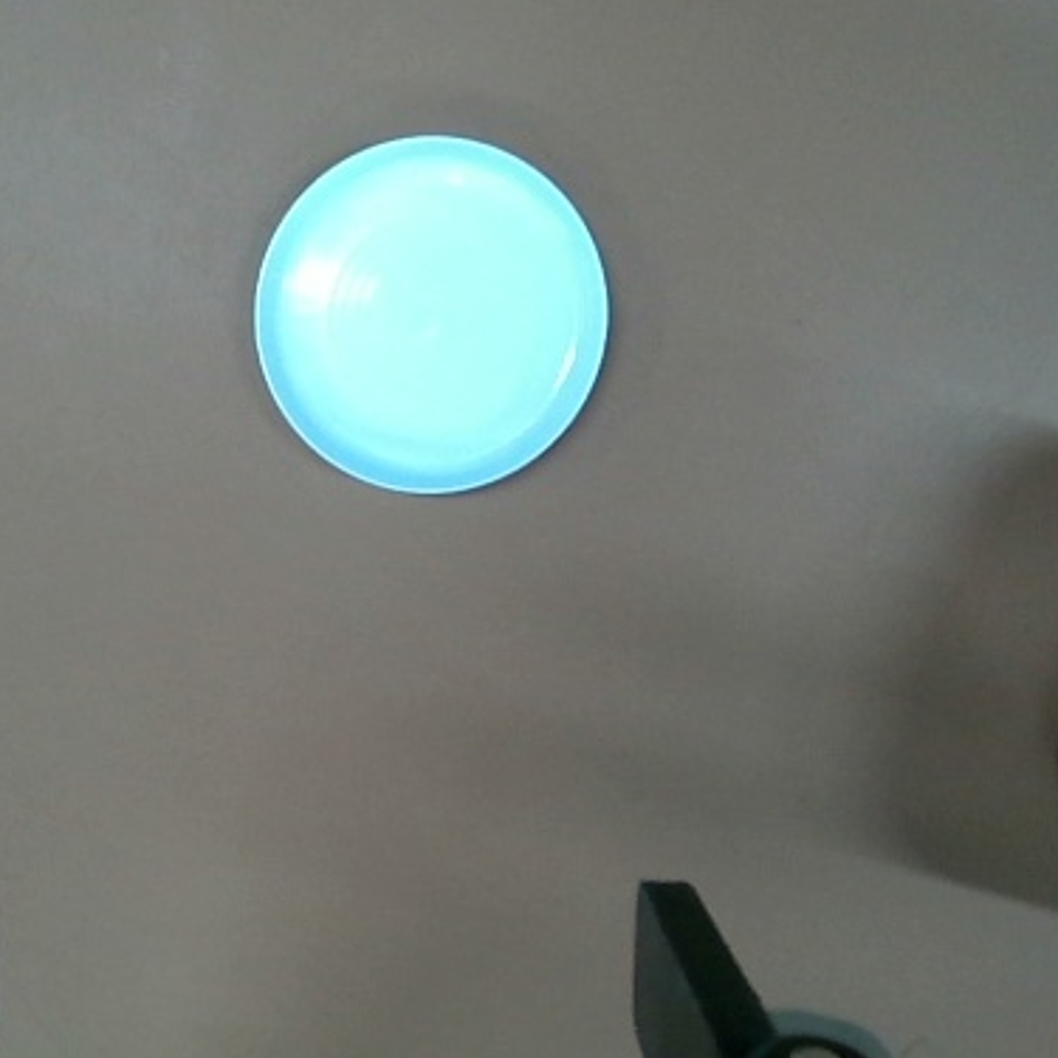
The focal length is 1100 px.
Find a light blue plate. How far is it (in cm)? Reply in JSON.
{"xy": [433, 311], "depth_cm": 58.8}
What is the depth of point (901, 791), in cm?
61.0
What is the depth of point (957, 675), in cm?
60.1
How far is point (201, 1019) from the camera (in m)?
0.649
